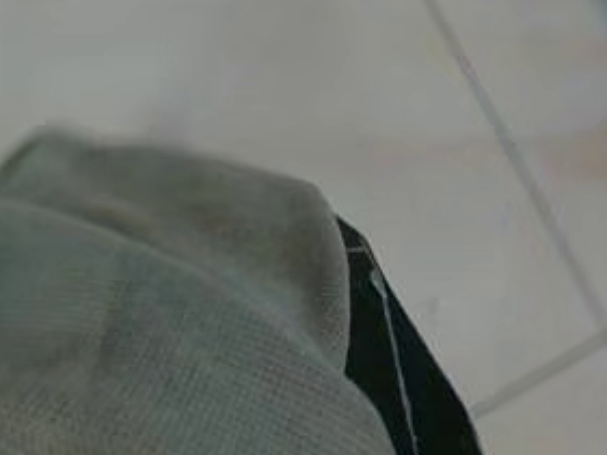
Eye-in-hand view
Q1. Give me the range from the camera to pixel (478,195).
A1. around 35.8 inches

Q2. Give a pixel on the grey cloth, and its distance along the optical axis in inches. If something is missing from the image, reply skip.
A2. (70,408), 2.6 inches

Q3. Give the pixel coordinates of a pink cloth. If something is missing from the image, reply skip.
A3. skip

